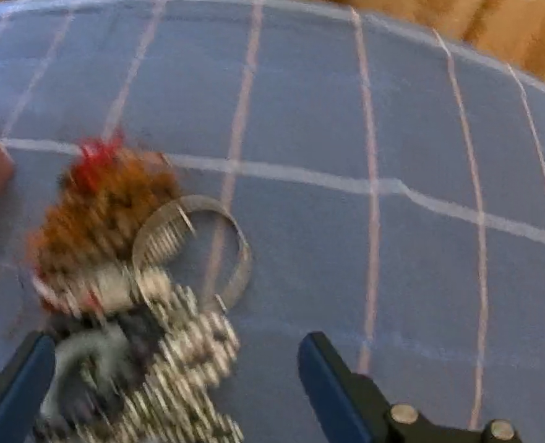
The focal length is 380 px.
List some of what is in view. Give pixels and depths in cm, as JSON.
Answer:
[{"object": "silver beads", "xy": [190, 372], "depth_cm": 15.7}]

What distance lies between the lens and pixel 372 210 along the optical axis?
0.225m

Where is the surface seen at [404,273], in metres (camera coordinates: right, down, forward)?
(0.078, 0.029, 0.210)

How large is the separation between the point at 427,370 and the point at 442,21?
622 millimetres

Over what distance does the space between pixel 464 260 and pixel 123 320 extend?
8.08 inches

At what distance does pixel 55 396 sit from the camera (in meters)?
0.160

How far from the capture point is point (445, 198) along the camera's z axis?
23.7 cm

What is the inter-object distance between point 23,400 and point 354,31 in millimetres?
339

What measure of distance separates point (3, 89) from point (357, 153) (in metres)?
0.290

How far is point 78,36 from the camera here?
0.278m

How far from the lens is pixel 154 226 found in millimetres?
198

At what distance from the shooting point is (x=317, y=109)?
0.256 meters

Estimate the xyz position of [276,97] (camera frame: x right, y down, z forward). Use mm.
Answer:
(6, -87, 259)

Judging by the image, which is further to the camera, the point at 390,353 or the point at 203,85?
the point at 203,85

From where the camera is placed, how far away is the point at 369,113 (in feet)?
0.851

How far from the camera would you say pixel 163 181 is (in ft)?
0.691

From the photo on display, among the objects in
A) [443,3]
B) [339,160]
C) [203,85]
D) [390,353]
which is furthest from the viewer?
[443,3]

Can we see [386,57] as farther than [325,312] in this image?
Yes
